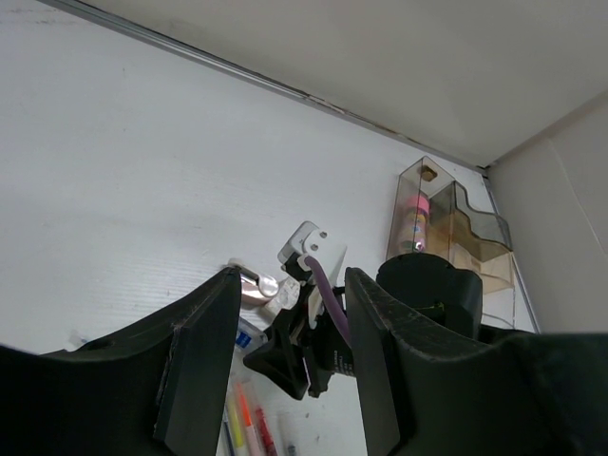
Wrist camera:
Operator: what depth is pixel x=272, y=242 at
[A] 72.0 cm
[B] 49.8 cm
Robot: [B]
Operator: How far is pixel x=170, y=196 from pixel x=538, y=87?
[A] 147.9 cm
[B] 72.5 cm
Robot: [B]
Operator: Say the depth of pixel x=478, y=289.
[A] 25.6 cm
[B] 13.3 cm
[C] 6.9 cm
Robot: [A]
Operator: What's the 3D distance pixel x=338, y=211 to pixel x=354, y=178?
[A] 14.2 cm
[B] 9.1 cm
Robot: [B]
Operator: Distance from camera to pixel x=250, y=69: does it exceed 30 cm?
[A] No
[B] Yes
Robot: [B]
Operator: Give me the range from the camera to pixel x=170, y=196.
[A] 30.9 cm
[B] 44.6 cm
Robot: [B]
